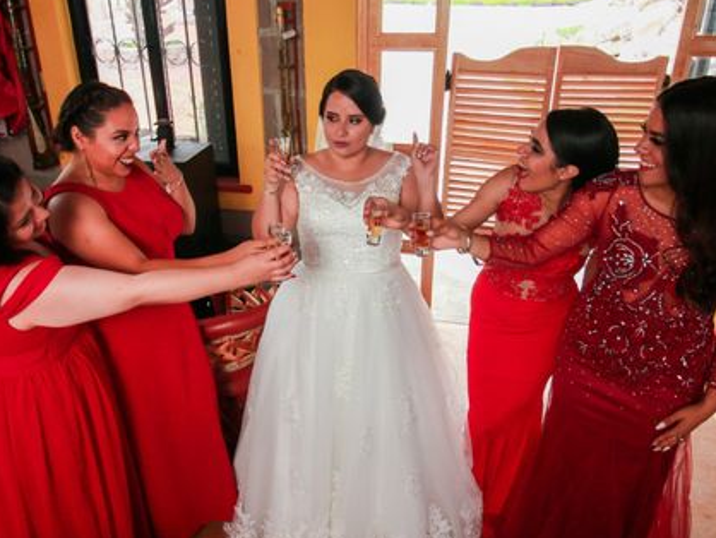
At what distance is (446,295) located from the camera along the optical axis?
4556 mm

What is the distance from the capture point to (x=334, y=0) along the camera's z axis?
3.48 m

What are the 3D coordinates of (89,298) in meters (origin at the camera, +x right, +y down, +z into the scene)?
(-0.65, 0.07, 1.45)

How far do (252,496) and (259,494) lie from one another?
35 millimetres

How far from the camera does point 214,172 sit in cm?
399

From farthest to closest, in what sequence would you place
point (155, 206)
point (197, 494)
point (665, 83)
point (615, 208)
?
point (665, 83) > point (197, 494) > point (155, 206) > point (615, 208)

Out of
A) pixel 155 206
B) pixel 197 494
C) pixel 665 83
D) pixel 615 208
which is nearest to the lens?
pixel 615 208

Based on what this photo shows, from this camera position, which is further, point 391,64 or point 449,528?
point 391,64

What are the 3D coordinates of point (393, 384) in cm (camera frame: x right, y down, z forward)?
(12, 41, 212)

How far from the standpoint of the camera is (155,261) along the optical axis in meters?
1.82

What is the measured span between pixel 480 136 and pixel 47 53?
9.33ft

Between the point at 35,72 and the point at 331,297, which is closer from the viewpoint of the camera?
the point at 331,297

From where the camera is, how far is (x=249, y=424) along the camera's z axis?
91.4 inches

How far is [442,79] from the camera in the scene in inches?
144

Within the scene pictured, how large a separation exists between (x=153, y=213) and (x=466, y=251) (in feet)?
3.42

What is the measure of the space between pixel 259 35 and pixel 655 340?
2912 millimetres

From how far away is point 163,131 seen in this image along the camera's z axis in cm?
372

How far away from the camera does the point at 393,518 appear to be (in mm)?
2189

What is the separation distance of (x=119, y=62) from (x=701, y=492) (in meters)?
4.15

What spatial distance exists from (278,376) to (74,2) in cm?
306

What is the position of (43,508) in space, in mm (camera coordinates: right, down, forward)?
(-923, 701, 1745)

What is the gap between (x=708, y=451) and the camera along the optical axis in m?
2.99

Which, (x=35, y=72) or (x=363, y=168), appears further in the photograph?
(x=35, y=72)
